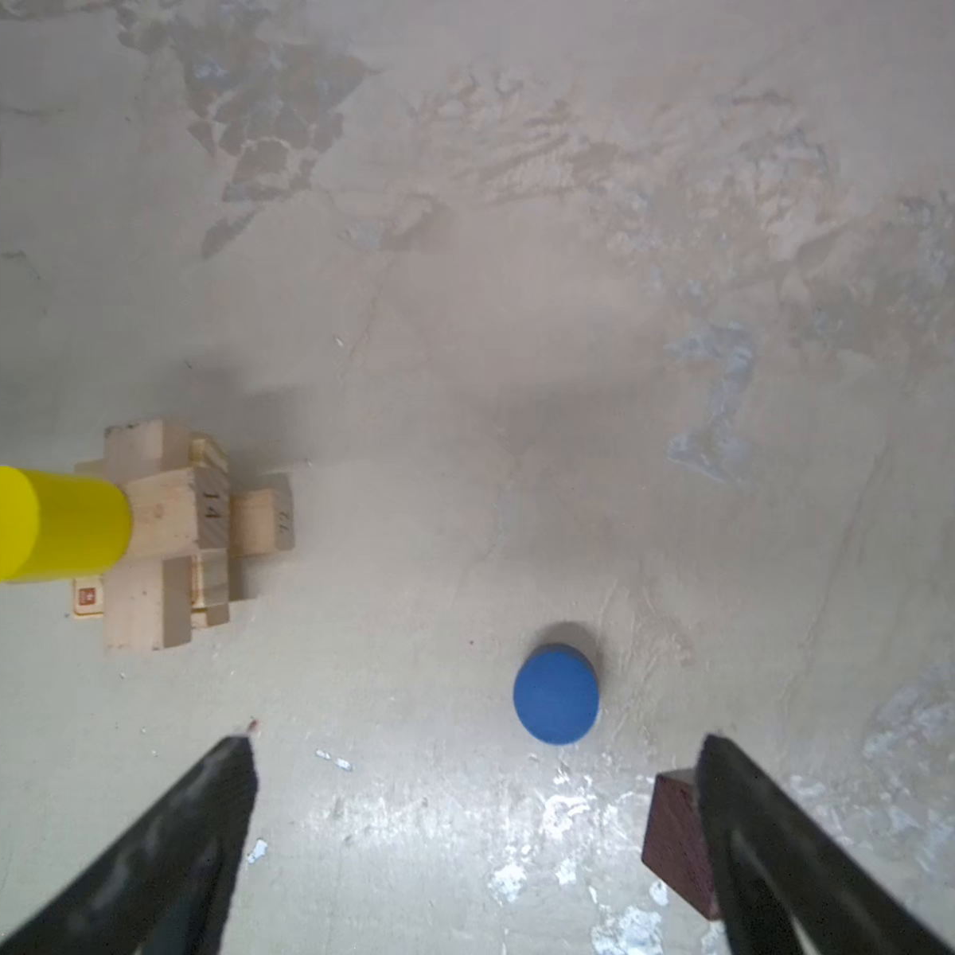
Prompt: To shift a zoomed-in viewing window from the yellow cylinder located at (41,525) over to the blue disc, would the window move right or left?
Response: Right

Prompt: If a sheet slid horizontally across the camera's lens and covered the yellow cylinder located at (41,525) before the blue disc, which side did it come in from, right or left?
Response: Left

